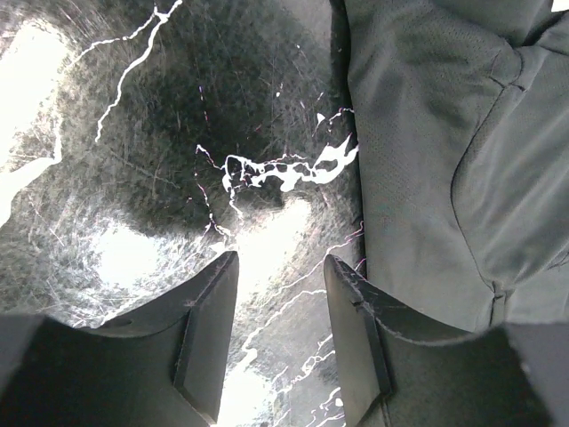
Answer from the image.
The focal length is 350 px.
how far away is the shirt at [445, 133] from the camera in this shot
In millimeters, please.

181

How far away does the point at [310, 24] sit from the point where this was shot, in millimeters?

132

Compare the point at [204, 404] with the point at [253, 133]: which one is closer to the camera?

point at [204, 404]

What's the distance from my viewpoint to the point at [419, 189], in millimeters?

193

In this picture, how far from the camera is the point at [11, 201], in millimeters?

124

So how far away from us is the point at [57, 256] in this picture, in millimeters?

139

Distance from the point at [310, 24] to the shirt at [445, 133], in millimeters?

94

